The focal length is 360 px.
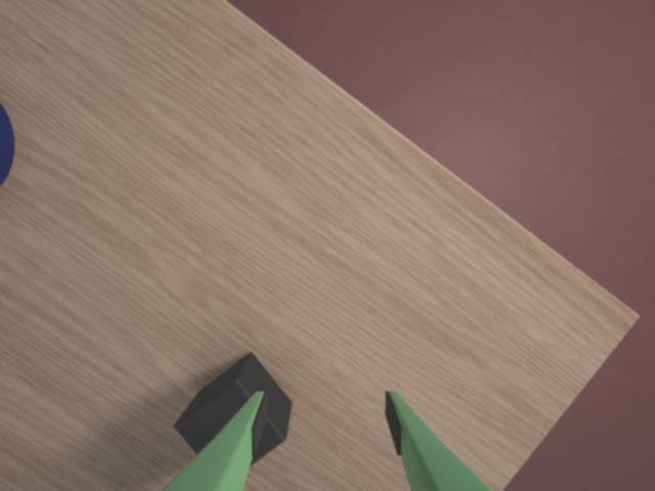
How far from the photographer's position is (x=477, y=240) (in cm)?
24.9

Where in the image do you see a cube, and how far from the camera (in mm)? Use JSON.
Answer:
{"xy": [227, 403], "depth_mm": 206}

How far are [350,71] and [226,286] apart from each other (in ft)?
3.573

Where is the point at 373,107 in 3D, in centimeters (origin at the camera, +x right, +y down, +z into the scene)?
(14.6, -44.1, 116.5)

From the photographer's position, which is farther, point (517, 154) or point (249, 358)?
point (517, 154)

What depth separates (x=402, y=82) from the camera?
3.810 ft

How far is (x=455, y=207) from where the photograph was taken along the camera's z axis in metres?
0.248

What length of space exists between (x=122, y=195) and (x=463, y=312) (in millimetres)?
245

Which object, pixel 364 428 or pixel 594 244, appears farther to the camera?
pixel 594 244

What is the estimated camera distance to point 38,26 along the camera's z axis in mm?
236

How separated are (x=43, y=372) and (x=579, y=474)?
1618 millimetres

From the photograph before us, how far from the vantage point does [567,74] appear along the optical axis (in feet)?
3.831

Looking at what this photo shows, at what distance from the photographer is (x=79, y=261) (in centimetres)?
24.6

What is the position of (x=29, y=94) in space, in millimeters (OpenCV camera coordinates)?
(-196, -99, 239)

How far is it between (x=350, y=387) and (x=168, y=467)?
140mm

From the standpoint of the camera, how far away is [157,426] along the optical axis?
25.4 cm

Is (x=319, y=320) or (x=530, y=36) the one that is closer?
(x=319, y=320)

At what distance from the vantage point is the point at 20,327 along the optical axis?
24.8cm
